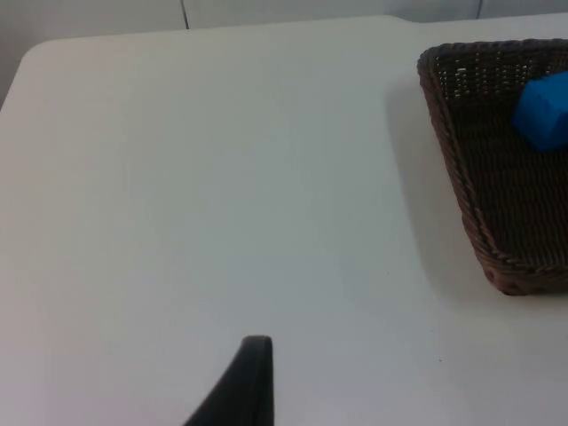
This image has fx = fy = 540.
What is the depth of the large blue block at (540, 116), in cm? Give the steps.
Real size: about 6.8 cm
Edge pixels: (540, 78), (540, 149)
Size in the image = 149 - 78 = 71 px
Depth = focal length * real size / size in the image = 540 * 6.8 / 71 = 51.7 cm
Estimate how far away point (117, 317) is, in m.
0.455
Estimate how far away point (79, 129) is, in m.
0.609
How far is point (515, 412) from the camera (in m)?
0.394
